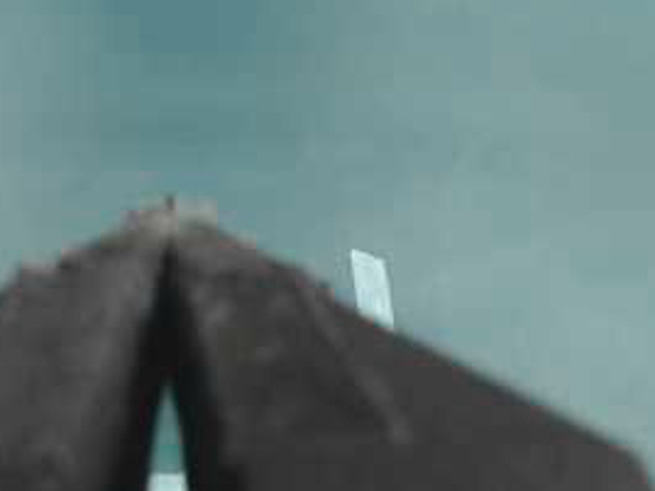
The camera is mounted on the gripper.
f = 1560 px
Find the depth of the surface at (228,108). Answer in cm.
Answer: By my estimate, the surface at (228,108) is 65.5 centimeters from the camera.
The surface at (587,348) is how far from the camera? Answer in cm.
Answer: The estimated depth of the surface at (587,348) from the camera is 53.9 centimeters.
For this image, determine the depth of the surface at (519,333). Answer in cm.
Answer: Relative to the camera, the surface at (519,333) sits at a depth of 54.4 centimeters.
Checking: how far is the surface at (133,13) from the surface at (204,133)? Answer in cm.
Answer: Between the surface at (133,13) and the surface at (204,133), the distance is 11.2 centimeters.
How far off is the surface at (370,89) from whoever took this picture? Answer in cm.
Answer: The range from the camera to the surface at (370,89) is 67.8 centimeters.
